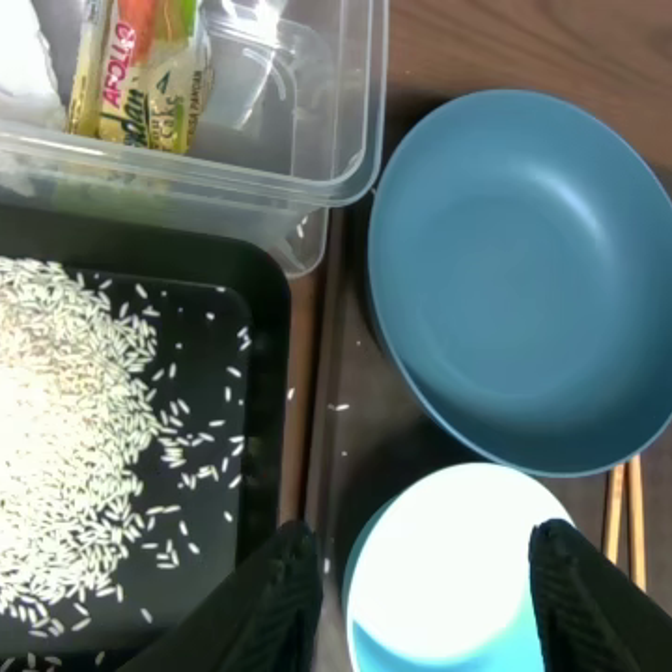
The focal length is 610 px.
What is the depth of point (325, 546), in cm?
28.5
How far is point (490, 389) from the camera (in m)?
0.335
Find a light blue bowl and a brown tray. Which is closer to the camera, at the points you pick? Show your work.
Light blue bowl: at (531, 260), depth ≈ 36.1 cm
Brown tray: at (381, 447), depth ≈ 30.5 cm
Depths: 30.5 < 36.1
Answer: brown tray
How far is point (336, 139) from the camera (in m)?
0.238
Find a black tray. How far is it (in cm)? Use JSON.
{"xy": [182, 264], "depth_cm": 26.7}
